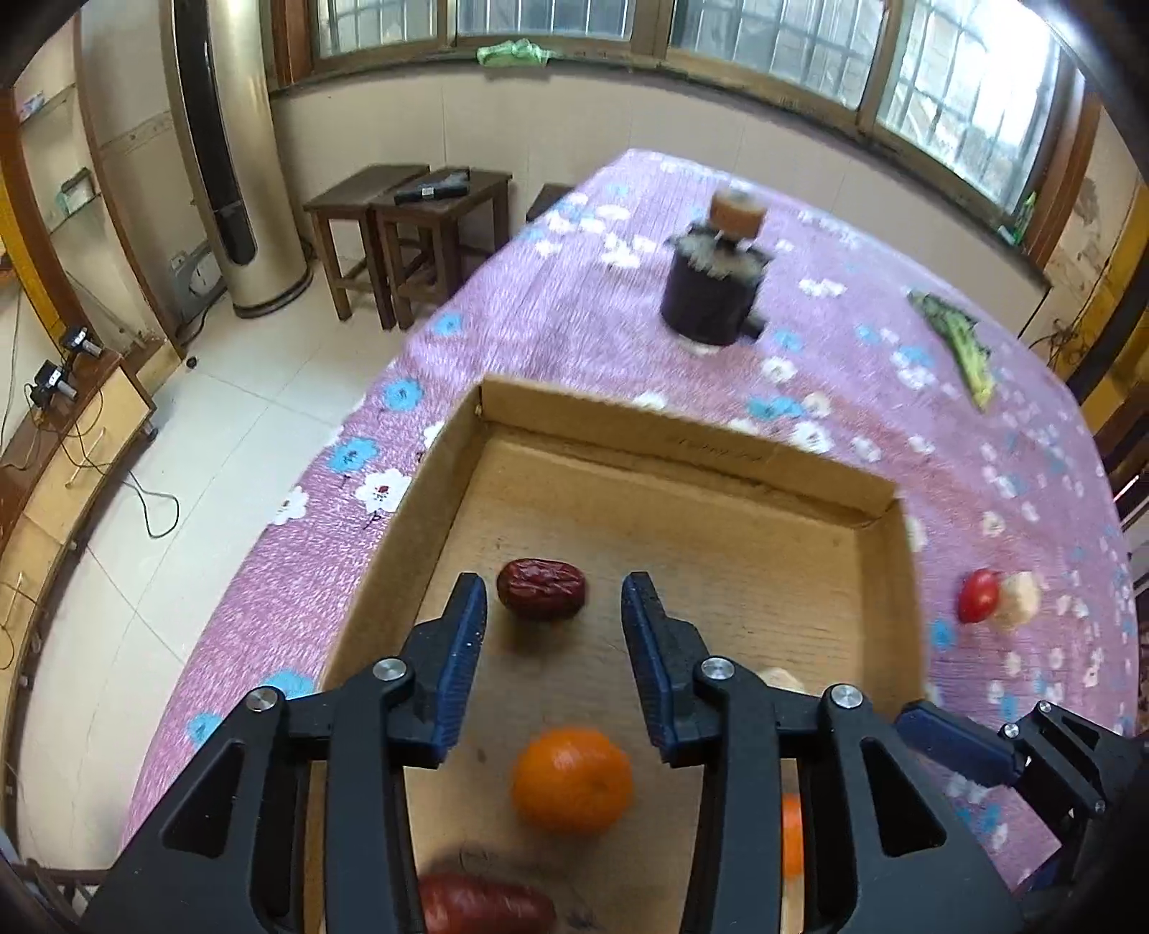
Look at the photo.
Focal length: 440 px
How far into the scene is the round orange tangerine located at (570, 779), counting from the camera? 3.9in
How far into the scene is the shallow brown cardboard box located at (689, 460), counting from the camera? 7.2in
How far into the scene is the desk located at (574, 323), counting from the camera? 9.9in
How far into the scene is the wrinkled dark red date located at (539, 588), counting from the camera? 5.8in
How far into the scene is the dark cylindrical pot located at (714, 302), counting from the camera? 9.2in
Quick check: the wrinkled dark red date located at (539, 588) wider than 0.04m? nope
